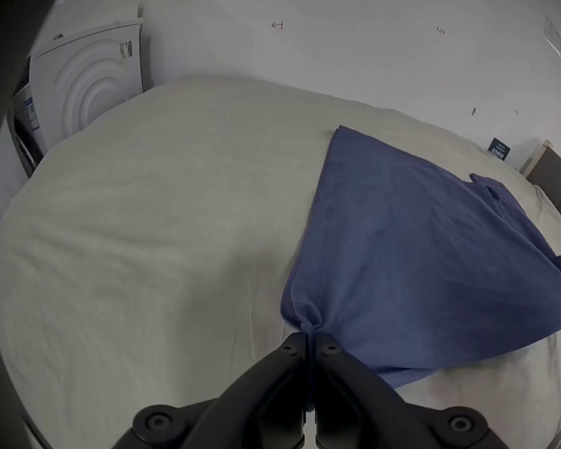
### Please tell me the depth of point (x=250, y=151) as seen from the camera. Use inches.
13.6

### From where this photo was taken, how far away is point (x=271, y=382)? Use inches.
2.5

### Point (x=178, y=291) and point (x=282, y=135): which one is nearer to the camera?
point (x=178, y=291)

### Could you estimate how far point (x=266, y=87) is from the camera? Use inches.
27.2

